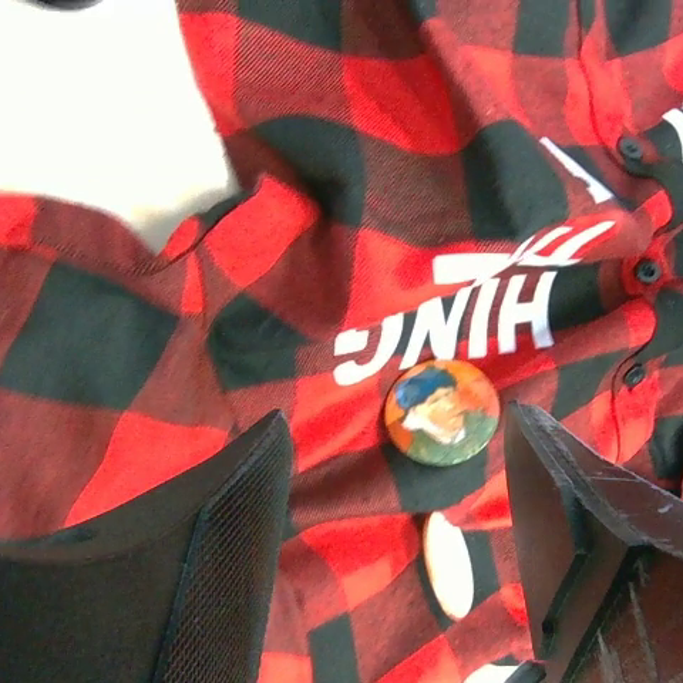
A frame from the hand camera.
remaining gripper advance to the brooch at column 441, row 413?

~4.7 cm.

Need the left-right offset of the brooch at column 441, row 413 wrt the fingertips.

1.3 cm right.

